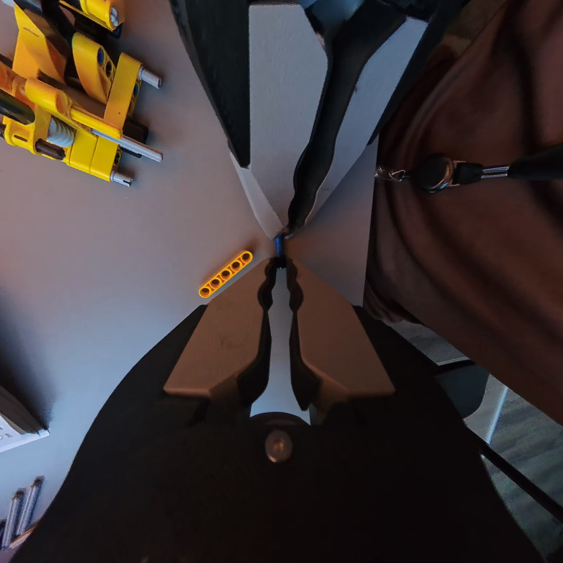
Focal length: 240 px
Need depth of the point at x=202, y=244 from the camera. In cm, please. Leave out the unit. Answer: 14.1
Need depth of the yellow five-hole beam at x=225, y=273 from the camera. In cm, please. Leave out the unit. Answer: 14.7
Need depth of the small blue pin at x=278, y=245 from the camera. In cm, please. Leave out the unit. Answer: 14.9
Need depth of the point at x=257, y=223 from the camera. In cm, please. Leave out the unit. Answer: 14.6
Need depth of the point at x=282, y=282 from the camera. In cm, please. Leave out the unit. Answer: 16.2
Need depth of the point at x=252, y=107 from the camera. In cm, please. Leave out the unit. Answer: 6.8
